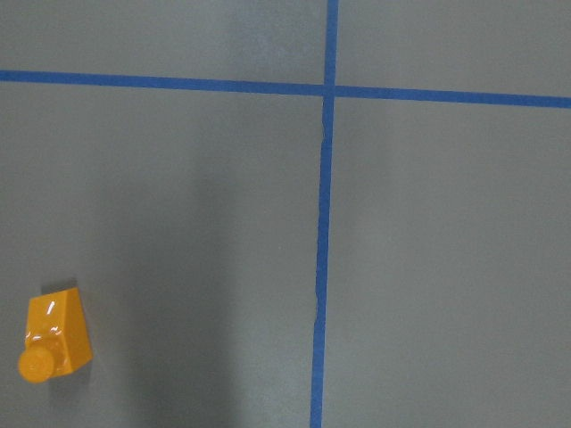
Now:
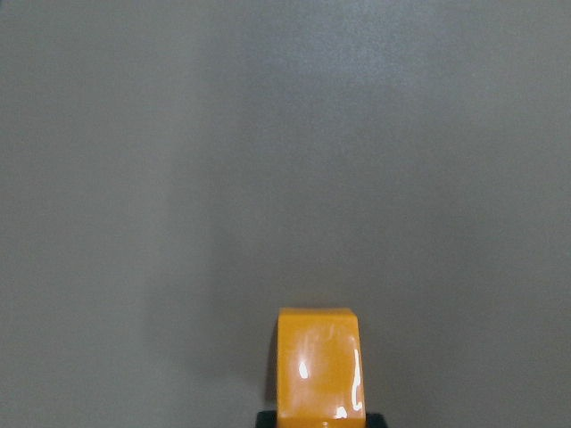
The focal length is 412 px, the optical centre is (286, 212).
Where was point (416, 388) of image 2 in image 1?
[123, 320]
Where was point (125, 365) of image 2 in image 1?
out of view
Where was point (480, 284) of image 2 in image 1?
[149, 263]
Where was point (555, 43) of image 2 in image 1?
[175, 130]
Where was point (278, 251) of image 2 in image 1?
[42, 263]
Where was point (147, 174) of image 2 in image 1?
out of view
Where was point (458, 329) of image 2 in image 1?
[140, 287]
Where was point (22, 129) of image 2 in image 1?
out of view
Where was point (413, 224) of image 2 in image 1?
[111, 237]
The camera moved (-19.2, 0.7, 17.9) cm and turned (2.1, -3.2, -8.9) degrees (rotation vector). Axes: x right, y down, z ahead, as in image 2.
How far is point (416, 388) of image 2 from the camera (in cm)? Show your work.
Same point in image 1: (123, 320)
Lens distortion: small
With the camera's turn undone = (123, 320) rotated by (-2.1, 3.2, 8.9) degrees = (132, 309)
Shift in x = 132 − 416 = -284 px
Pixels from centre = 132 − 286 = -154 px
Depth = (focal length × move right − pixels from centre × move ahead) ÷ shift = (412 × (-19.2) − (-154) × 17.9) ÷ (-284) = (-7910.4 − (-2756.6)) ÷ (-284) = -5153.8 ÷ (-284) = 18.1 cm
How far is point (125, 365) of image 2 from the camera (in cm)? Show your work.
Same point in image 1: out of view, so can't triangulate
Depth by eye ≈ 18.4 cm
